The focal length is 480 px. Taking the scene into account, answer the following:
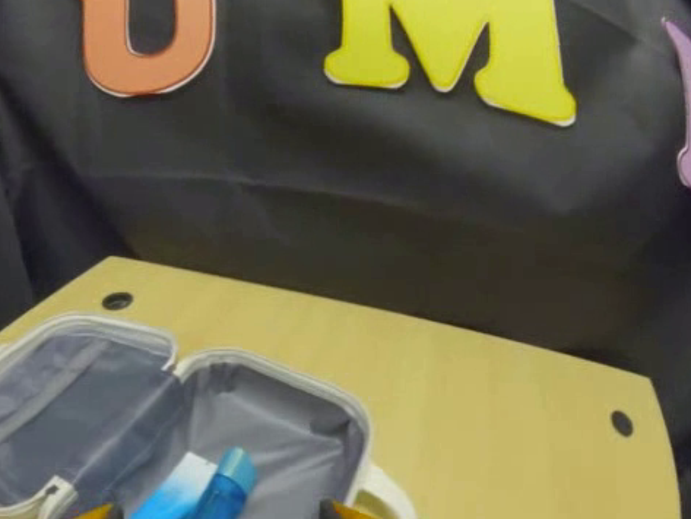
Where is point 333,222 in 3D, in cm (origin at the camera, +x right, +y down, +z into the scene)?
(-1.5, -6.4, 73.5)

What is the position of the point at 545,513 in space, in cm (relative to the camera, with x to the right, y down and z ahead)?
(23.4, 27.6, 41.2)

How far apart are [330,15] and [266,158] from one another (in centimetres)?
26.7

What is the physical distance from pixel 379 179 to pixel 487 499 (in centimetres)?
49.8

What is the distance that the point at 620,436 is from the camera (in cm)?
52.3

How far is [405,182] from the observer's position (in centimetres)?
70.3

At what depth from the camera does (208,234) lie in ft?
2.371

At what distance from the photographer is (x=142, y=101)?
0.639 meters

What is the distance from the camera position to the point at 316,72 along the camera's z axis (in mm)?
646

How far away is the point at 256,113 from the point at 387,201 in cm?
23.5

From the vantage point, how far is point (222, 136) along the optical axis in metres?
0.671

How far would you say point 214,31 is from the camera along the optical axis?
0.610 meters

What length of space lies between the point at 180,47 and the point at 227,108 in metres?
0.129

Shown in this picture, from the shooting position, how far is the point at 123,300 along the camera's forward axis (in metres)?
0.673

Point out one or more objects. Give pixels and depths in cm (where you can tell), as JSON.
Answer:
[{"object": "wooden table", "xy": [526, 491], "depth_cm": 44.0}, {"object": "light blue tube", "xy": [168, 503]}]
